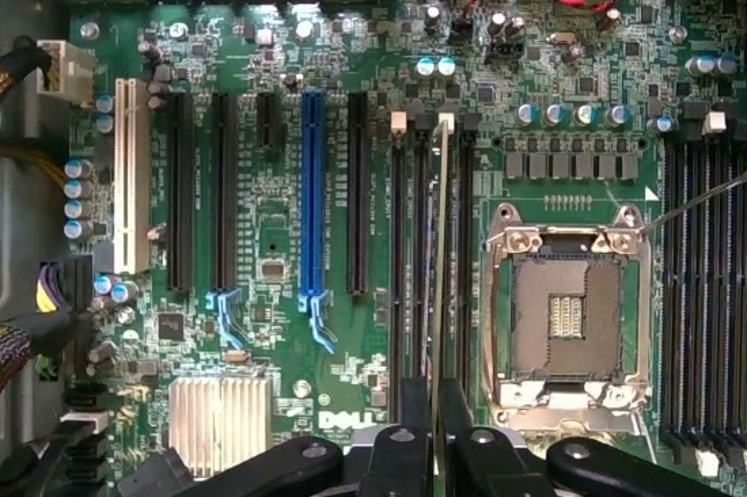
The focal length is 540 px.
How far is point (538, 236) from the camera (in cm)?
24.3
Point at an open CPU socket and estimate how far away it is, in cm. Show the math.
Location: (567, 325)
Endpoints: (480, 320), (649, 322)
Apparent size = √((649 − 480)² + (322 − 320)²) = 169 px
Physical size ≈ 7.8 cm
Depth = focal length × physical size ÷ apparent size = 540 × 7.8 ÷ 169 = 24.9 cm
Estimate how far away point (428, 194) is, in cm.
24.4
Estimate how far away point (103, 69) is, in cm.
24.7
